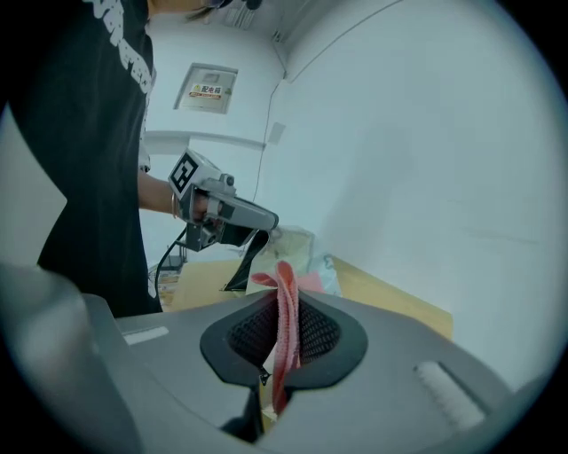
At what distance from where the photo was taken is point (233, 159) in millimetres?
1067

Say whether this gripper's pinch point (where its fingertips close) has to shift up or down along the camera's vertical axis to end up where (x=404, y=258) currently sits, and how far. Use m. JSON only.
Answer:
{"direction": "down", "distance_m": 0.058}

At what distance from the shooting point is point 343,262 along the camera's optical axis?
1.829 feet

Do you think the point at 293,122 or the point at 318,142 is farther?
the point at 293,122

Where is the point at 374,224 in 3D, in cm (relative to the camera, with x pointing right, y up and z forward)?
(32.9, -0.2, 44.0)

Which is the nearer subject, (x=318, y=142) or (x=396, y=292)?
(x=396, y=292)

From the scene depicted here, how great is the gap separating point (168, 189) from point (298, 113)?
1.06 metres

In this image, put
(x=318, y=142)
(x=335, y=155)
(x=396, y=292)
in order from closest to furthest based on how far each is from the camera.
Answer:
(x=396, y=292) → (x=335, y=155) → (x=318, y=142)

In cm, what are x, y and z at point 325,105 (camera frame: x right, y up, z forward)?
(22.9, 69.3, 60.7)

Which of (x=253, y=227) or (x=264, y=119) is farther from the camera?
(x=264, y=119)

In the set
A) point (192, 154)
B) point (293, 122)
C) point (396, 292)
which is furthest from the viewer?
point (293, 122)

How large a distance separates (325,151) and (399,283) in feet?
2.24

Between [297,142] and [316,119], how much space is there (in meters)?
0.21

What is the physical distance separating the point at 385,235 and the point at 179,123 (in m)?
1.50

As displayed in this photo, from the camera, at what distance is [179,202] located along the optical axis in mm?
169

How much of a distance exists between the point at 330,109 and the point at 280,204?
0.74 m

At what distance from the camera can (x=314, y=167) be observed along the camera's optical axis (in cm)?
72.3

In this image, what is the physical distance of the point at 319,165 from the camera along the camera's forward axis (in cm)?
69.1

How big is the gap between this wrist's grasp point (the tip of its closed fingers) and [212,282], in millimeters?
315

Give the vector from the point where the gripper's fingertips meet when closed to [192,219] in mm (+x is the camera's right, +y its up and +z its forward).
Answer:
(-132, 60, 69)

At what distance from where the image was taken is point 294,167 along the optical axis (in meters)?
0.90

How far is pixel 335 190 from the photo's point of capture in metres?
0.60

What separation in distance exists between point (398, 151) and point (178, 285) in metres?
0.79

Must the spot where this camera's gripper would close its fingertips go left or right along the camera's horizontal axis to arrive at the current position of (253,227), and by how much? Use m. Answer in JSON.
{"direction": "left", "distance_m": 0.039}

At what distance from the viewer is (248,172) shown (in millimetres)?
1146

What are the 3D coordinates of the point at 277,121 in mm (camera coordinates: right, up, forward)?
(-74, 903, 1009)

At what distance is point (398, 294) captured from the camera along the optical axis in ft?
1.05
